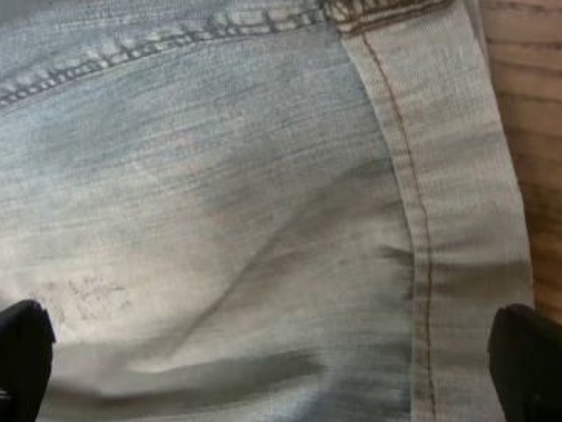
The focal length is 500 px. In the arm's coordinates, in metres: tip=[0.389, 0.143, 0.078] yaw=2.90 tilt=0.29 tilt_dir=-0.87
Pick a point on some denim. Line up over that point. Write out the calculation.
Denim: at (105, 133)
Where the gripper would land: (325, 192)
Gap right in the picture ≈ -0.082 m
Gap up in the picture ≈ 0.016 m
Picture right, in the arm's axes = (cos(yaw), sin(yaw)) = (cos(2.90), sin(2.90)) = (-0.971, 0.239)
Picture up, in the arm's axes = (-sin(yaw), cos(yaw)) = (-0.239, -0.971)
Move = gap right × picture right + gap up × picture up = -0.082 × (-0.971, 0.239) + 0.016 × (-0.239, -0.971) = (0.076, -0.035) m
Target = tip + move = (0.389, 0.143) + (0.076, -0.035) = (0.465, 0.108) m
Length of the move = √(0.076² + (-0.035)²) = 0.084 m
Lined up before the move (within 0.02 m)? 0.084 ≥ 0.02, so no
